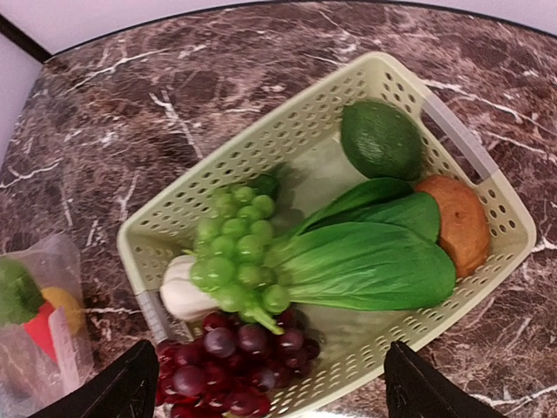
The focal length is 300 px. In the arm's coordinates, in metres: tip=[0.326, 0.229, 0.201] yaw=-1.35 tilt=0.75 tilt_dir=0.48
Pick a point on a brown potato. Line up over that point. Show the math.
Brown potato: pixel (465, 239)
Spot straight below the gripper: (318, 316)
Error right in the image ≈ 0.123 m
Error up in the image ≈ 0.055 m
Image right, in the arm's axes = (cos(yaw), sin(yaw)) = (cos(-1.35), sin(-1.35)) = (0.219, -0.976)
Image up, in the arm's axes = (-sin(yaw), cos(yaw)) = (0.976, 0.219)
Move = error right · image right + error up · image up = 0.123 · (0.219, -0.976) + 0.055 · (0.976, 0.219) = (0.081, -0.108) m
Goal = tip + move = (0.326, 0.229) + (0.081, -0.108) = (0.407, 0.121) m
Distance to move = √(0.081² + (-0.108)²) = 0.135 m
Lined up to begin with (within 0.02 m)? 0.135 ≥ 0.02, so no
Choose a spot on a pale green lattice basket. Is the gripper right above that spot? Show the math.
Pale green lattice basket: pixel (297, 135)
Spot straight below the gripper: (318, 316)
Error right in the image ≈ -0.010 m
Error up in the image ≈ 0.166 m
Image right, in the arm's axes = (cos(yaw), sin(yaw)) = (cos(-1.35), sin(-1.35)) = (0.219, -0.976)
Image up, in the arm's axes = (-sin(yaw), cos(yaw)) = (0.976, 0.219)
Move = error right · image right + error up · image up = -0.010 · (0.219, -0.976) + 0.166 · (0.976, 0.219) = (0.160, 0.046) m
Goal = tip + move = (0.326, 0.229) + (0.160, 0.046) = (0.486, 0.275) m
Distance to move = √(0.160² + 0.046²) = 0.166 m
Lined up (within 0.02 m)? 0.166 ≥ 0.02, so no
